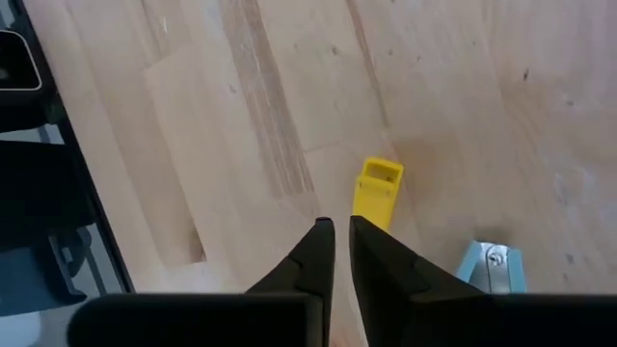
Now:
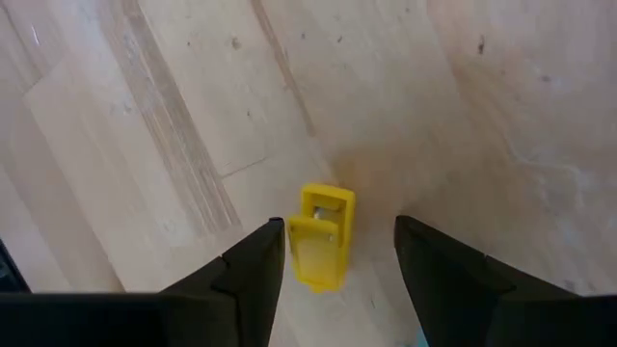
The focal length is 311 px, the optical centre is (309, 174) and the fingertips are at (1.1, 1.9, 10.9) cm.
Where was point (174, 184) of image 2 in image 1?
[262, 153]
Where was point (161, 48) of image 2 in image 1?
[272, 47]
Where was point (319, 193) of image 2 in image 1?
[379, 164]
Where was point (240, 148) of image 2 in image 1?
[324, 130]
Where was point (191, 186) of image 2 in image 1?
[276, 155]
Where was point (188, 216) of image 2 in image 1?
[269, 180]
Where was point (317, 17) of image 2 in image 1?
[403, 41]
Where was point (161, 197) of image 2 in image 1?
[248, 162]
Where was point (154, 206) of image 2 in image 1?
[241, 169]
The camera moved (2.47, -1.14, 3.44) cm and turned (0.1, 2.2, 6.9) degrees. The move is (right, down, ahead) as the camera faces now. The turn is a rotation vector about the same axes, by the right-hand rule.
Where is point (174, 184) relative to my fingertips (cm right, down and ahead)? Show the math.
Match in image 1: (262, 153)
Lens distortion: small
Corrected for the turn = (262, 153) rotated by (-0.1, -2.2, -6.9) degrees = (248, 160)
Parallax in x = 248 - 174 = 74 px
Pixels from centre = 248 - 309 = -61 px
Depth = (focal length × move right - pixels from centre × move ahead) / parallax = (311 × 2.47 - (-61) × 3.44) / 74 = (768.17 - (-209.84)) / 74 = 978.01 / 74 = 13.2 cm
Right of the camera = (x - centre x) × depth / focal length = (174 - 309) × 13.2 / 311 = -5.7 cm
Down from the camera = (y - centre y) × depth / focal length = (184 - 174) × 13.2 / 311 = 0.4 cm
From the fingertips = (right, down, depth) - fingertips = (-5.7, 0.4, 13.2) - (1.1, 1.9, 10.9) = (-6.8, -1.5, 2.3) cm
Between the fingers? no
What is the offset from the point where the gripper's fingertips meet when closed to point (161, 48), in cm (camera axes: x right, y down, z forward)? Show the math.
Match in image 1: (272, 47)
Lens distortion: small
Corrected for the turn = (272, 47) rotated by (-0.1, -2.2, -6.9) degrees = (245, 53)
Parallax in x = 245 - 161 = 84 px
Pixels from centre = 245 - 309 = -64 px
Depth = (focal length × move right - pixels from centre × move ahead) / parallax = (311 × 2.47 - (-64) × 3.44) / 84 = (768.17 - (-220.16)) / 84 = 988.33 / 84 = 11.8 cm
Right of the camera = (x - centre x) × depth / focal length = (161 - 309) × 11.8 / 311 = -5.6 cm
Down from the camera = (y - centre y) × depth / focal length = (48 - 174) × 11.8 / 311 = -4.8 cm
From the fingertips = (right, down, depth) - fingertips = (-5.6, -4.8, 11.8) - (1.1, 1.9, 10.9) = (-6.7, -6.7, 0.9) cm
Between the fingers? no
